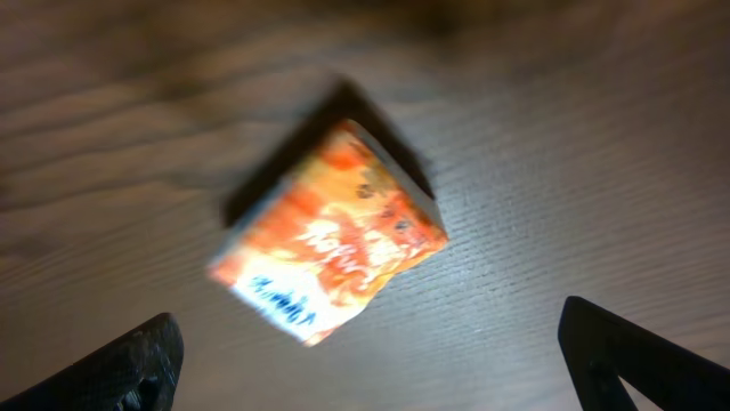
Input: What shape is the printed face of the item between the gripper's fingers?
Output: The printed face is rectangular.
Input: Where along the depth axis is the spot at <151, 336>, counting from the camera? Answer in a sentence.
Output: The camera is separated from the spot at <151, 336> by 3.2 in.
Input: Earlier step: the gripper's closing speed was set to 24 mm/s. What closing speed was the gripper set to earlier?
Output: The gripper's closing speed was set to 24 mm/s.
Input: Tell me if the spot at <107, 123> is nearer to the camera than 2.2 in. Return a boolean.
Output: false
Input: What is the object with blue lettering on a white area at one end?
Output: A small printed box
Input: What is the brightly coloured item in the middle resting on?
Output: It is resting on a brown surface with a wood-grain look.
